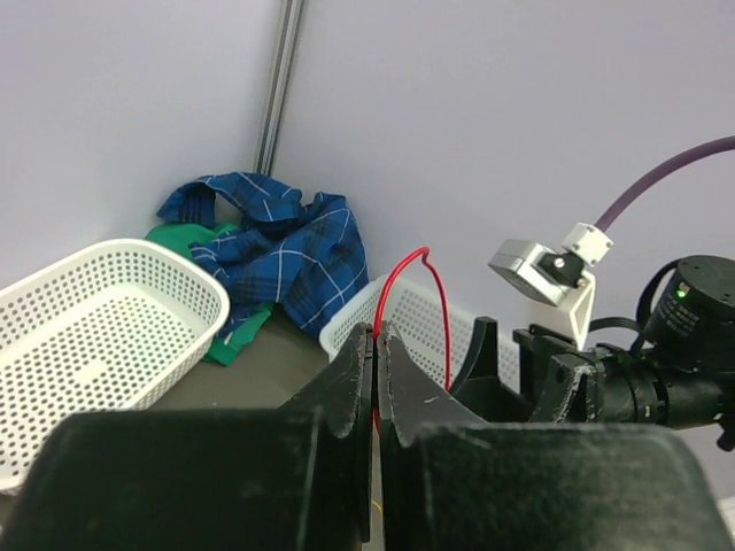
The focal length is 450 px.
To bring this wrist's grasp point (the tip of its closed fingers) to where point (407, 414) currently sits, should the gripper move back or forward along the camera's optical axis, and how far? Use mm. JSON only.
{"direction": "back", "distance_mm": 74}

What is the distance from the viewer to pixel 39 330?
2.009 feet

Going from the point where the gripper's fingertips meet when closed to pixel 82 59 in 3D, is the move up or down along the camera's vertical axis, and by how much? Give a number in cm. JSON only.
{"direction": "up", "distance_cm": 26.8}

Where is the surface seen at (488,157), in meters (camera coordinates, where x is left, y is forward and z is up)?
(-0.181, 0.701, 0.185)

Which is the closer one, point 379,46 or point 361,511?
point 361,511

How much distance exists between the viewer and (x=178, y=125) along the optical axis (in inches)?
26.61

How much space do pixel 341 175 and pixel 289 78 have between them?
192 millimetres

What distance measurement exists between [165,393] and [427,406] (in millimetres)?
646

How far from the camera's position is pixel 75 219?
609 millimetres

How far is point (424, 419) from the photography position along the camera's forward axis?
1.37 inches

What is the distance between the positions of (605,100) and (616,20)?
0.10 metres

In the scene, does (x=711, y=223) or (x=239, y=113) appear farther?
(x=239, y=113)

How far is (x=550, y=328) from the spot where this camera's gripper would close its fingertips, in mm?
173

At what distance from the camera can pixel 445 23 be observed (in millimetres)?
654

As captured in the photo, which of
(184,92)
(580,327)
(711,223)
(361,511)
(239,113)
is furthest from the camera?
(239,113)

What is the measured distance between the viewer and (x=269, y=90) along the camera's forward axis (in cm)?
79.6

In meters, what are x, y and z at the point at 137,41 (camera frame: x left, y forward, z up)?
(0.295, 0.553, 0.292)

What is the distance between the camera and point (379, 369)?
105mm

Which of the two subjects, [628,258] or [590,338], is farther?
[590,338]

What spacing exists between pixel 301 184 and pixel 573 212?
19.62 inches

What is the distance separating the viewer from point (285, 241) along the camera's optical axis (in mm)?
707

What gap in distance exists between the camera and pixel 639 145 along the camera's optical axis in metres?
0.60

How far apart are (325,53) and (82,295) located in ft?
1.79

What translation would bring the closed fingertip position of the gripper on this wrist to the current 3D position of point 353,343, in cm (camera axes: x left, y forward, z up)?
(0.6, -2.8, 0.1)

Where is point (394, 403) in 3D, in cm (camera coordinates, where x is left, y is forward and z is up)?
(-0.4, 8.2, -2.3)

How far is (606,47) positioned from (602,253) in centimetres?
45.7

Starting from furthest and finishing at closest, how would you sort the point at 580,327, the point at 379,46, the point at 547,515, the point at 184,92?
the point at 379,46 > the point at 184,92 > the point at 580,327 > the point at 547,515
